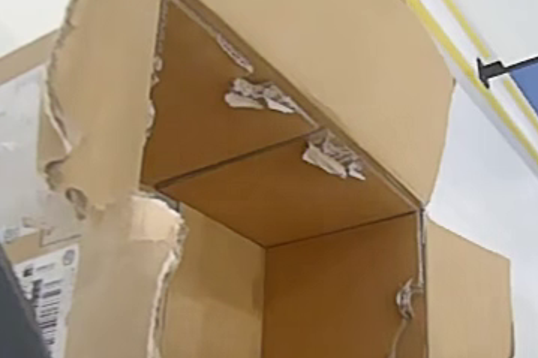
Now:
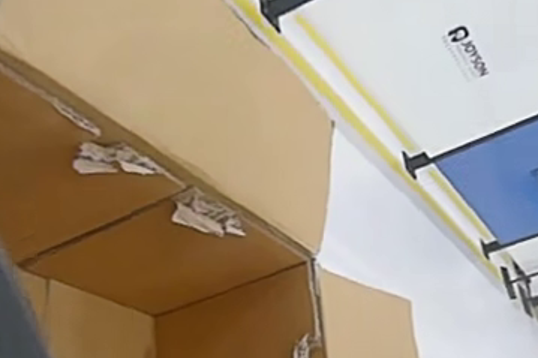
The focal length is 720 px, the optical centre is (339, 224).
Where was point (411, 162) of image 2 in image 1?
[485, 70]
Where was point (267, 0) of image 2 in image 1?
out of view
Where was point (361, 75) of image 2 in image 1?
out of view
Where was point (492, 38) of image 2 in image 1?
out of view
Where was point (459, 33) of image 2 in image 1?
out of view
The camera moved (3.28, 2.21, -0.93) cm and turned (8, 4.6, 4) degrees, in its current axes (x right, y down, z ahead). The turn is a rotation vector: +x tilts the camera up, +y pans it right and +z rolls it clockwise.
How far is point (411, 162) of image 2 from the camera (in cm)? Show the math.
Match in image 1: (485, 70)
Lens distortion: small
Corrected for the turn = (485, 70) rotated by (-8, -4.6, -4) degrees = (416, 166)
Parallax in x = 416 - 411 = 5 px, too small to triangulate
Estimated depth ≈ 383.2 cm
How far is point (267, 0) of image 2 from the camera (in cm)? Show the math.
Match in image 1: out of view, so can't triangulate
Estimated depth ≈ 281.2 cm
